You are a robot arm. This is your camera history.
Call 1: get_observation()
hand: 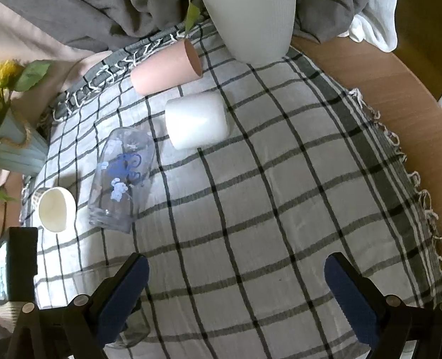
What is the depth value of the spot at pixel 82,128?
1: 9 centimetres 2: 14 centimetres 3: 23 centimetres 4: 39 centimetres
4: 39 centimetres
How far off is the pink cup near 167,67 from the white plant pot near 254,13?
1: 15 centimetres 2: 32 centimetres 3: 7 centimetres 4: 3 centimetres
1: 15 centimetres
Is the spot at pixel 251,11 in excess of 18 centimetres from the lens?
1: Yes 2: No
1: Yes
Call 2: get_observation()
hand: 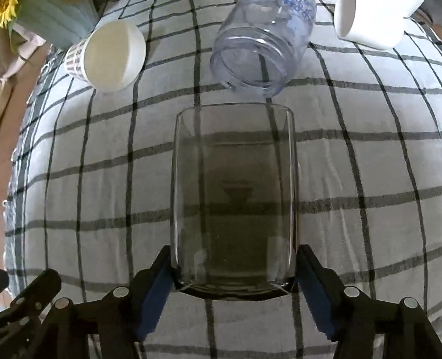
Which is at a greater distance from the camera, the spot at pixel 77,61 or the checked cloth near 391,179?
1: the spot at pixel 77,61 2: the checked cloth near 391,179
1: the spot at pixel 77,61
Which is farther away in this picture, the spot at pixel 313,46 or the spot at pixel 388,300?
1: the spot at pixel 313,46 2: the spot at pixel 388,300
1: the spot at pixel 313,46
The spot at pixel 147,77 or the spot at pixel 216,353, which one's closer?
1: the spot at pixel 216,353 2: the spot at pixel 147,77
1: the spot at pixel 216,353
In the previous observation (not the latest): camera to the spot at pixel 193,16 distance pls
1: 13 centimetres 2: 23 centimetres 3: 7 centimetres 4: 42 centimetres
2: 23 centimetres
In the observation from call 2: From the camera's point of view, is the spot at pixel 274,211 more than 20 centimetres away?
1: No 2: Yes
1: No
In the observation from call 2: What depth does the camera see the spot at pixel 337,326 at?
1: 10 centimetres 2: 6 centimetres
2: 6 centimetres
